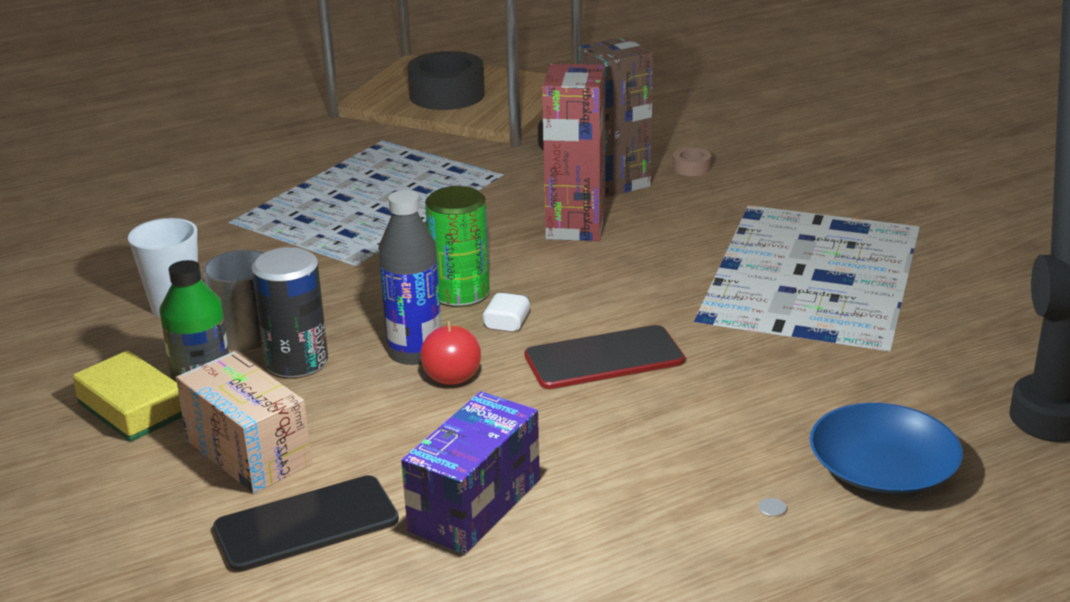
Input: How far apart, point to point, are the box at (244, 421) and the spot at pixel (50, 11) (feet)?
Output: 4.9 feet
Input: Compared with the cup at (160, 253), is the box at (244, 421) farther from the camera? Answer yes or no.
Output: no
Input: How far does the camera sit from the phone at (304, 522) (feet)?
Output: 4.2 feet
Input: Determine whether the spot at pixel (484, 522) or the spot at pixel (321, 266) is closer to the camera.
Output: the spot at pixel (484, 522)
